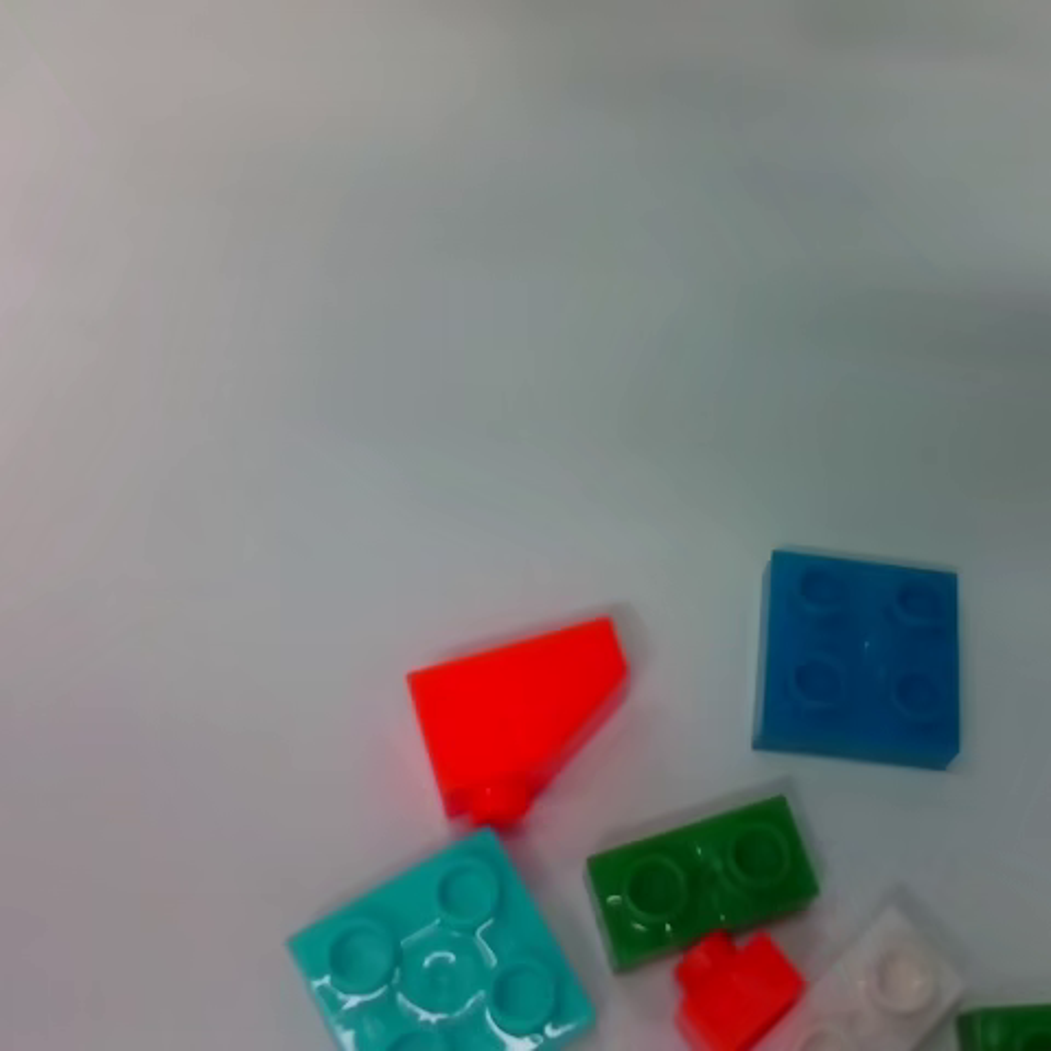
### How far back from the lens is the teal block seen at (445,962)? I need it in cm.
It's about 17.9 centimeters away.

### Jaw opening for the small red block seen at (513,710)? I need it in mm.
I'd put it at 27 millimeters.

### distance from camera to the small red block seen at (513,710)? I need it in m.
About 0.190 meters.

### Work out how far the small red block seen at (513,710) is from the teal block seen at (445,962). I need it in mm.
35 millimeters or so.

